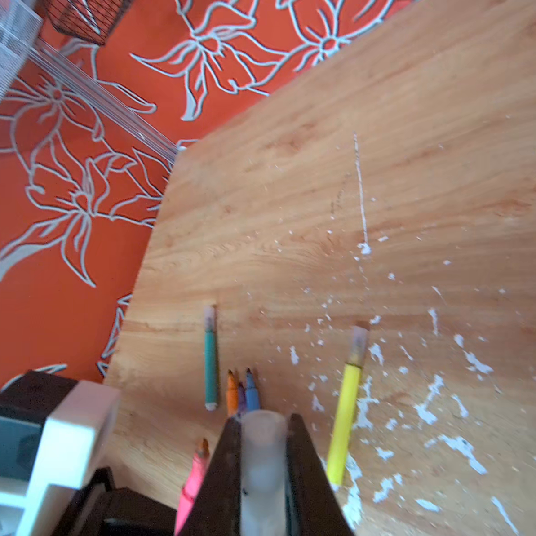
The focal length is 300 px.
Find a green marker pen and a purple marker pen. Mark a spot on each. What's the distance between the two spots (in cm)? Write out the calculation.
Green marker pen: pixel (210, 365), depth: about 41.9 cm
Purple marker pen: pixel (241, 397), depth: about 36.3 cm
Offset across the image: about 5.0 cm
Depth offset = 41.9 - 36.3 = 5.6 cm
Total distance = sqrt(offset across the image^2 + depth offset^2) = sqrt(5.0^2 + 5.6^2) = 7.5 cm
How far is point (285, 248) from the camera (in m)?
0.425
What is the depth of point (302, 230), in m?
0.416
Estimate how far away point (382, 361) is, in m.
0.282
